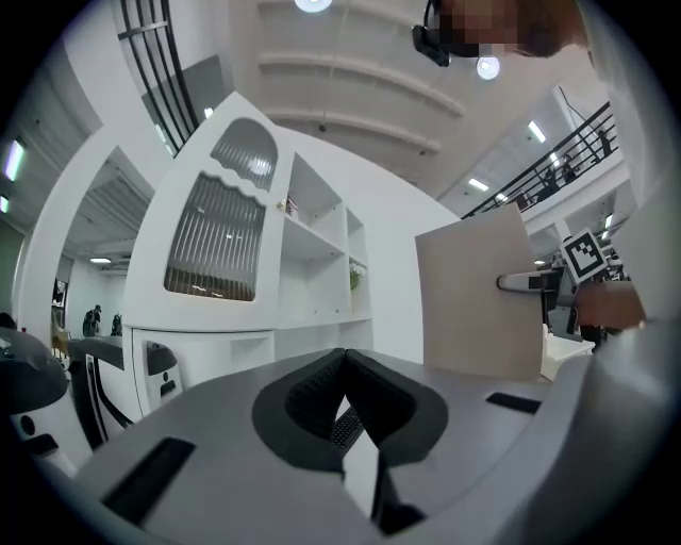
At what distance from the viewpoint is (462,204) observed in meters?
5.851

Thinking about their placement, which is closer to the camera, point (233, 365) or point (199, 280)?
point (199, 280)

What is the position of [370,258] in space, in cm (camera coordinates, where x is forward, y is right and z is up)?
(116.5, 21.0, 9.0)

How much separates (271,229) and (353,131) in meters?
5.146

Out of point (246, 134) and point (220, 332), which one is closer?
point (220, 332)

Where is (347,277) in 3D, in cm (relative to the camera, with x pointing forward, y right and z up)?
(73.9, 2.4, -3.2)

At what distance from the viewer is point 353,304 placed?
930mm

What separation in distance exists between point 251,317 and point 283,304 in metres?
0.395

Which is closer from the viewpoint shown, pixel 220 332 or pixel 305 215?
pixel 220 332

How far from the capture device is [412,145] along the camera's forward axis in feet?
13.315

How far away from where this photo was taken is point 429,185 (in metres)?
5.397

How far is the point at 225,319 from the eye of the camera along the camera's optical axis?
0.830 feet

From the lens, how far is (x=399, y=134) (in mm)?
3770

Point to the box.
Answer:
(478, 298)

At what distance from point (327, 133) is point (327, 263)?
4.890 meters

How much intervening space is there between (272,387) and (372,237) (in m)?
1.259

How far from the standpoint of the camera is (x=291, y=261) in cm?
76.2

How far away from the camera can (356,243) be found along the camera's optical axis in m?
1.086
